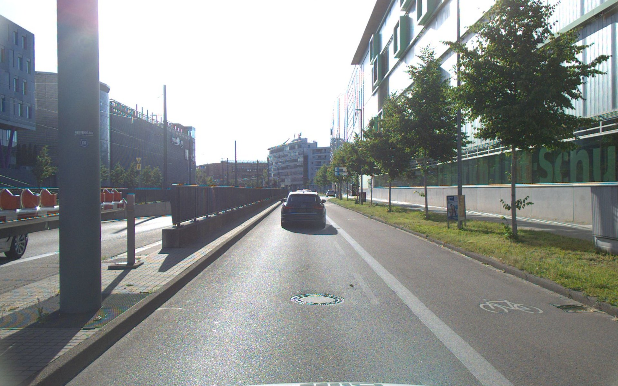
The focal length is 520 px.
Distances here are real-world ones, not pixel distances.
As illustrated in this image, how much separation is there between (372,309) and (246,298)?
1.85 m

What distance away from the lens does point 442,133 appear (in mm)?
22490

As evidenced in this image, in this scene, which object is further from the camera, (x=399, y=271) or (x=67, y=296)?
(x=399, y=271)

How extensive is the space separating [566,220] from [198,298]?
1658 cm

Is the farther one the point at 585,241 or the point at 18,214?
the point at 585,241

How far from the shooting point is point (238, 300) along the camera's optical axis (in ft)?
23.8

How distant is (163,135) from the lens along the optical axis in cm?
4401

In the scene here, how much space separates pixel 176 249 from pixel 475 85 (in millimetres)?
8763

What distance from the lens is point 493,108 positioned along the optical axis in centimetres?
1301

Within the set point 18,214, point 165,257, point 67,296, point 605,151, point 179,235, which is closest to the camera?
point 18,214

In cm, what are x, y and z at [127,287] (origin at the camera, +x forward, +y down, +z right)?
(752, 135, -269)

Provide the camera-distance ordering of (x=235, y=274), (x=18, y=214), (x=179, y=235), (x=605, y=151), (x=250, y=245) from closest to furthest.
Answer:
(x=18, y=214)
(x=235, y=274)
(x=179, y=235)
(x=250, y=245)
(x=605, y=151)

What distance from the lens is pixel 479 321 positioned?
242 inches

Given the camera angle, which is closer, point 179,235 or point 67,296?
point 67,296

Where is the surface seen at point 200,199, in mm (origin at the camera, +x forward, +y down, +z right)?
(15666, 277, -3416)

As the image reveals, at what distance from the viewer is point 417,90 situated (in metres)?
24.2

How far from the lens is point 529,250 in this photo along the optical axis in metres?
11.8

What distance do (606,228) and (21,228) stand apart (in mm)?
11010

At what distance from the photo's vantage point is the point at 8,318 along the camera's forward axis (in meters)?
5.70

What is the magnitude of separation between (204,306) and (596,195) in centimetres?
909

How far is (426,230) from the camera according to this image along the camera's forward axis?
18.1 meters

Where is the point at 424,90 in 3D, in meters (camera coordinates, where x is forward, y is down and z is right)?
(23.60, -4.30, 5.00)

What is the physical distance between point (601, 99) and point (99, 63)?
59.3 ft
